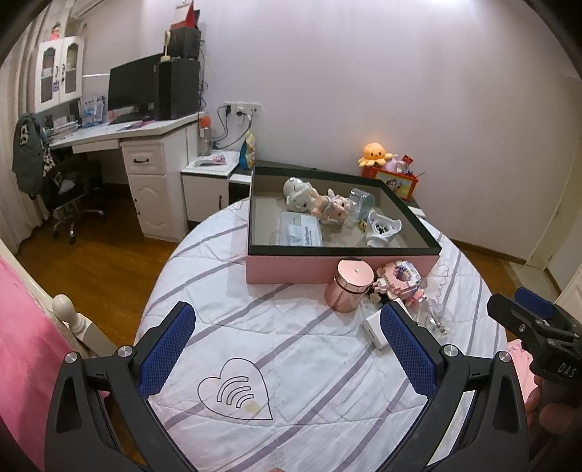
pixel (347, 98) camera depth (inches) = 45
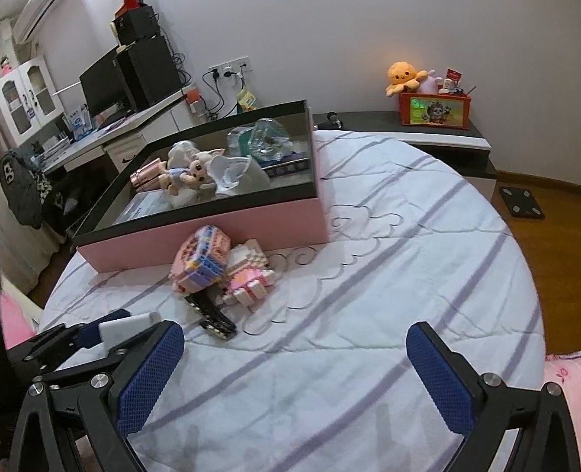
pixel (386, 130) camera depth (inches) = 41
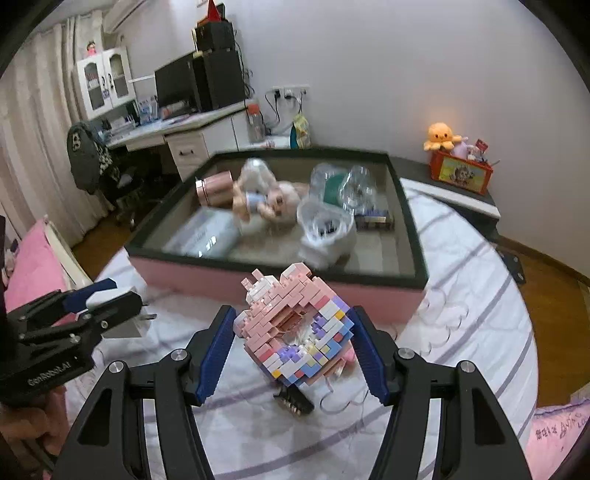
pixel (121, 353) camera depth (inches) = 7
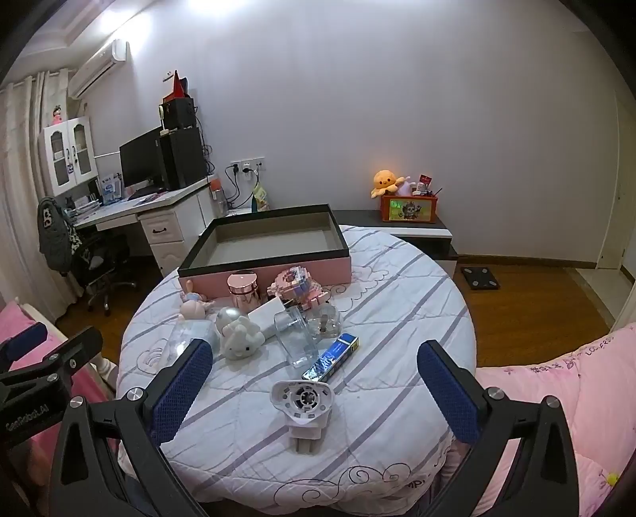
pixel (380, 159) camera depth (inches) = 54
